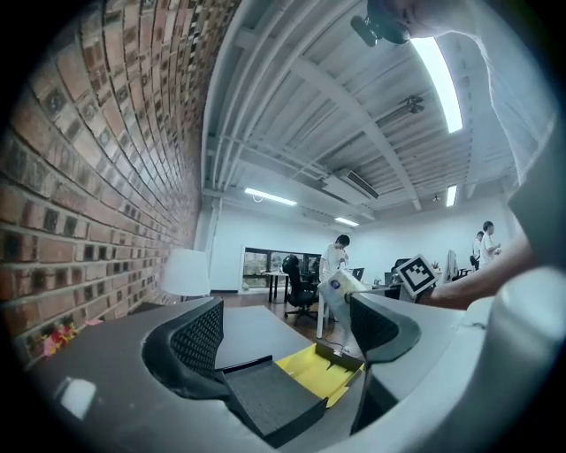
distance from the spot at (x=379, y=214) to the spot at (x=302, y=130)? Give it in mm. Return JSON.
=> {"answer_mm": 3875}
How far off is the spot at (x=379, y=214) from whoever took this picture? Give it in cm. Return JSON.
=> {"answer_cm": 402.2}
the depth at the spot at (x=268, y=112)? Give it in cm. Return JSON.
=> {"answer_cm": 151.2}
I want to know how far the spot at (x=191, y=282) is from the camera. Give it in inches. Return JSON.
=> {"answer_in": 16.0}
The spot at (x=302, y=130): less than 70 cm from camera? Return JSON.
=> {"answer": false}
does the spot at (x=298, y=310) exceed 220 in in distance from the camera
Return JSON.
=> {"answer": false}
